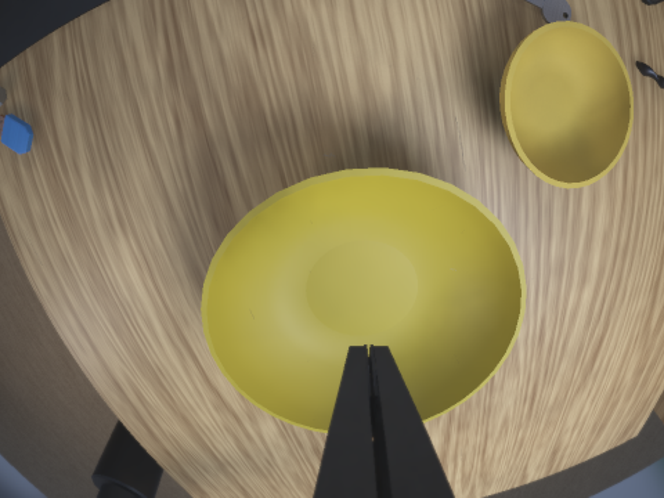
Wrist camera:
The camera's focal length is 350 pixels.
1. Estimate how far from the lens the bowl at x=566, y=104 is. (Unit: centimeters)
15.8 cm
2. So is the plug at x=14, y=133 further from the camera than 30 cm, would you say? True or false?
False
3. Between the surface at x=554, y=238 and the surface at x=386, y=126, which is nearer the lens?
The surface at x=386, y=126
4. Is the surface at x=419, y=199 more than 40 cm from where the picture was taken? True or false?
False
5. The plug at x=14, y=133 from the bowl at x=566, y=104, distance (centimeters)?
34.2 cm
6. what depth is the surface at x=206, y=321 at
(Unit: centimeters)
16.6 cm
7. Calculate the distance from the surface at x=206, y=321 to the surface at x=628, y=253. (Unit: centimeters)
29.2 cm
